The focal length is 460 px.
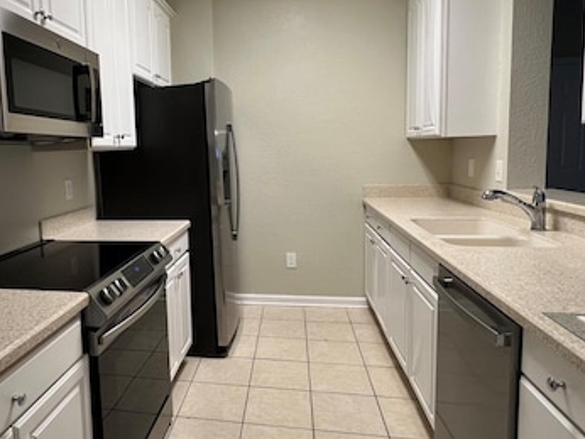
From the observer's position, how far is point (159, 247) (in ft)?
6.61

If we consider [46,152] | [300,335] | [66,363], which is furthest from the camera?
[300,335]

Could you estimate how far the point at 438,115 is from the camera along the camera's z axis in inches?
117

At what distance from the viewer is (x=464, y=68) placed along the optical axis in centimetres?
293

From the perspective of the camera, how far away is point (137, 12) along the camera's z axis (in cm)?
263

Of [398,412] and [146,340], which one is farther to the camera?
[398,412]

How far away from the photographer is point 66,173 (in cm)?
238

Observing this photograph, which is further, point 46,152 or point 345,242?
point 345,242

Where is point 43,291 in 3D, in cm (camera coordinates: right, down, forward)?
(-76, 22, 129)

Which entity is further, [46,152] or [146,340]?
[46,152]

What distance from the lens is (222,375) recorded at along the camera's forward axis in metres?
2.73

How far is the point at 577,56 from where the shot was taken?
2896 mm

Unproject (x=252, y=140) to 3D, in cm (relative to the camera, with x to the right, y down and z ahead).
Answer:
(-35, -64, 372)

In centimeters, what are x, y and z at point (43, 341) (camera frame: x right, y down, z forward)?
(-63, 31, 108)

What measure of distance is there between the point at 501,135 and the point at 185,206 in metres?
1.86

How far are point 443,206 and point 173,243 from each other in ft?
6.19

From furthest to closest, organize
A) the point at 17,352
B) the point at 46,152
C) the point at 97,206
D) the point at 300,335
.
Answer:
the point at 300,335 > the point at 97,206 > the point at 46,152 > the point at 17,352

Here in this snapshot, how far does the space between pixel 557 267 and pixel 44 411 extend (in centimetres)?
167

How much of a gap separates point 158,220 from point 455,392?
1742 mm

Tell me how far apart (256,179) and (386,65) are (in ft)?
4.28

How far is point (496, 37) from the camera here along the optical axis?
115 inches

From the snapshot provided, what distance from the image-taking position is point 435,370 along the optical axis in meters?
2.09

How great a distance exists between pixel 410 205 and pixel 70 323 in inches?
103
